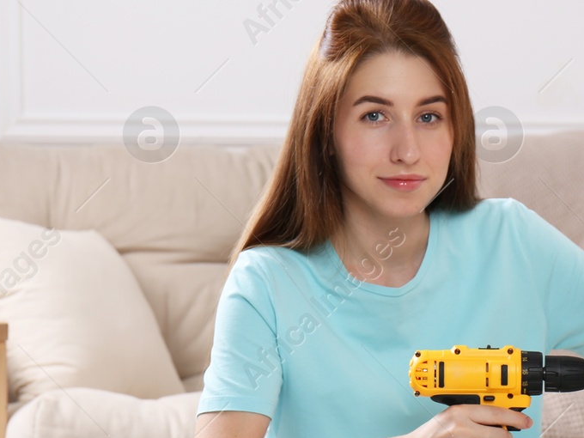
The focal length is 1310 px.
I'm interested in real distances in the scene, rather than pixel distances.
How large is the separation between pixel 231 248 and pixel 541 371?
165cm

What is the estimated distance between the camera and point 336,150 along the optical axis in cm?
135

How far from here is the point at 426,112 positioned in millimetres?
1341

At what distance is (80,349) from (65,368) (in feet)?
0.14

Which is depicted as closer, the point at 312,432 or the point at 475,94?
the point at 312,432

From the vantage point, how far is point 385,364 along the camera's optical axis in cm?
133

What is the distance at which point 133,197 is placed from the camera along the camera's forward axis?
274 cm

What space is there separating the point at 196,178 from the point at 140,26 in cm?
40

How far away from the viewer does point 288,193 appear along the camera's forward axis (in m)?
1.37

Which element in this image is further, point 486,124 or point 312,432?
point 486,124

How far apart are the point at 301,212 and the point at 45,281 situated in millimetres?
1181

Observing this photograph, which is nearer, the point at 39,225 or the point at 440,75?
the point at 440,75

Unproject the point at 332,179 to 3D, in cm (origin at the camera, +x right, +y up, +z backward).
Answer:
(4, 4, -138)

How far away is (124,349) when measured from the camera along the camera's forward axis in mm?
2402

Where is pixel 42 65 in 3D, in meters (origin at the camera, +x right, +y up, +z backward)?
(-0.55, 0.33, -2.90)

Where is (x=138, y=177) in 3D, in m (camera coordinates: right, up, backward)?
(-0.32, 0.09, -2.76)

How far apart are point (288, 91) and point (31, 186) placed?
25.6 inches

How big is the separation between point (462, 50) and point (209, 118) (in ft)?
2.01

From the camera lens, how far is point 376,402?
1312 mm

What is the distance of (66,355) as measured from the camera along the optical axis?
2353 mm

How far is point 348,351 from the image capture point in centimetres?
133
